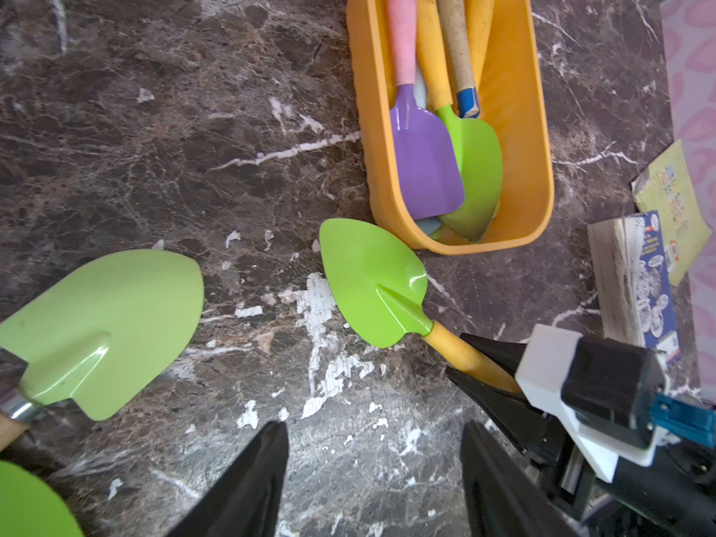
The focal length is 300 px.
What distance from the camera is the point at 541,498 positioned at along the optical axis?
2.43 inches

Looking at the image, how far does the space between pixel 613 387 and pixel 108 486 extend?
0.274m

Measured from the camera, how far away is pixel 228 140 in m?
0.224

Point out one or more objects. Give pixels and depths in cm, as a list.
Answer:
- orange-yellow storage box (542, 153): 25.6 cm
- green shovel (372, 283): 20.9 cm

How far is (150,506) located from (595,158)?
1.854 ft

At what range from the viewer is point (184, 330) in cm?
20.4

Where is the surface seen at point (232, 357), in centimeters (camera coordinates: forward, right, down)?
(21.8, -8.8, 5.9)

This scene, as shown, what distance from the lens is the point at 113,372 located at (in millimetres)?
188

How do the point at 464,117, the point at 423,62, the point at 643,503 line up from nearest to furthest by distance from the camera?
the point at 643,503 < the point at 423,62 < the point at 464,117

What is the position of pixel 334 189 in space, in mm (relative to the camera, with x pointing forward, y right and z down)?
(252, -19, -62)

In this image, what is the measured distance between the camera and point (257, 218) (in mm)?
229

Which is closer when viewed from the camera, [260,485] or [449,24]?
[260,485]

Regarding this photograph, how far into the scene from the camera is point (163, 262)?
201 millimetres

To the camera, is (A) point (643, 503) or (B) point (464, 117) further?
(B) point (464, 117)

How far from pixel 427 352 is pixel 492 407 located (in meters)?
0.082

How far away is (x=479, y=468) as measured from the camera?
7.9 centimetres

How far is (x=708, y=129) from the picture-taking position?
0.502m

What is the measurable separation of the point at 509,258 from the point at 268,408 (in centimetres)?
27.3
